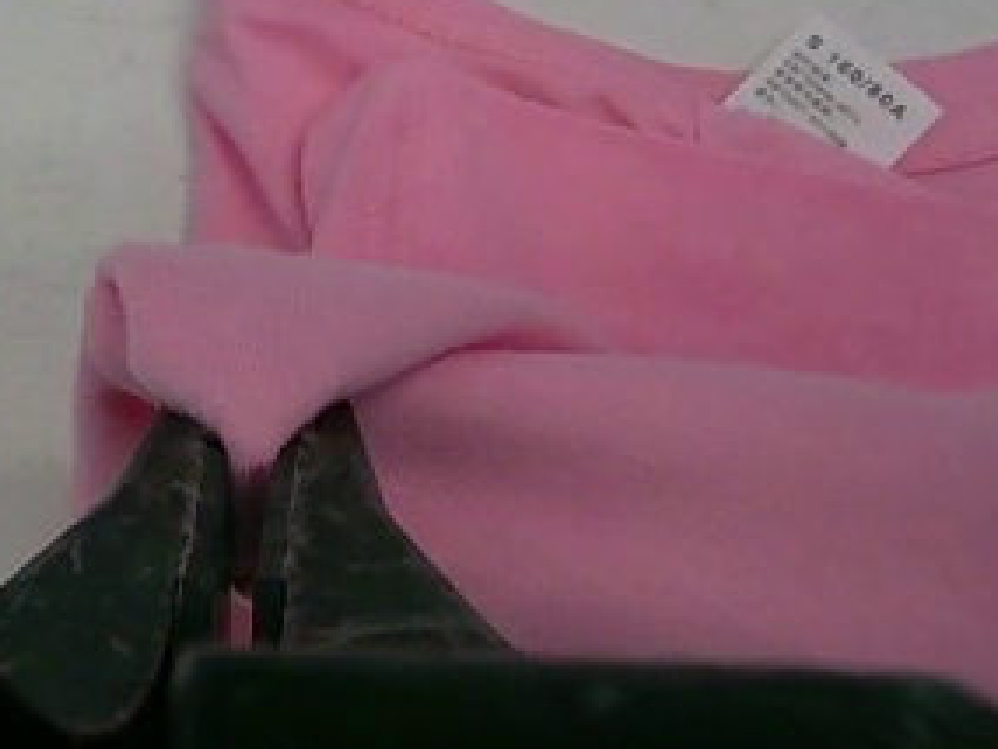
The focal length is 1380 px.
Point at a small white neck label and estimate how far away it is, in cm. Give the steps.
Location: (835, 92)
Edge pixels: (767, 55), (905, 157)
Size in pixels = sqrt((905 - 767)^2 + (157 - 55)^2) = 172 px
Actual size ≈ 3.2 cm
Depth = focal length * actual size / size in pixels = 1380 * 3.2 / 172 = 25.7 cm
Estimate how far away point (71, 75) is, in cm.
26.6
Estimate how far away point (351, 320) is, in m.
0.143
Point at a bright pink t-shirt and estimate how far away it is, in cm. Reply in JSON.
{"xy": [803, 435], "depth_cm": 15.4}
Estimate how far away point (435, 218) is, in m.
0.231
